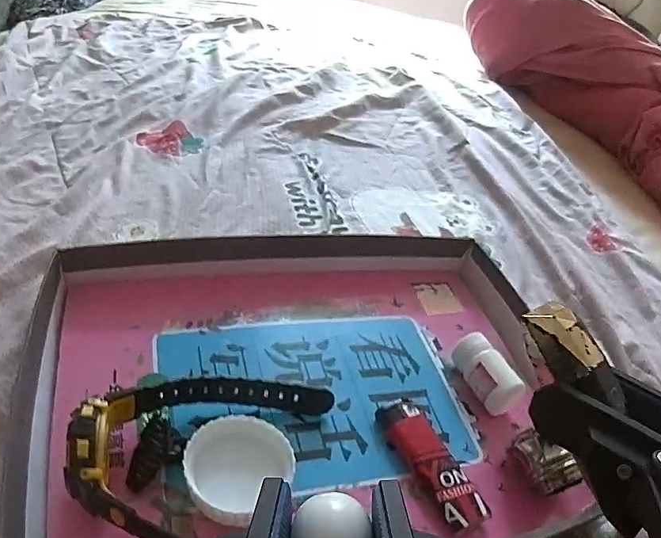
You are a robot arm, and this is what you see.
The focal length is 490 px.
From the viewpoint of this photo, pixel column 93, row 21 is 79.4 cm away.
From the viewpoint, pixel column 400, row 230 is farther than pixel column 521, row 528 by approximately 21.2 cm.
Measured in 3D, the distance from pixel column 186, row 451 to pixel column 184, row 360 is 7.1 cm.
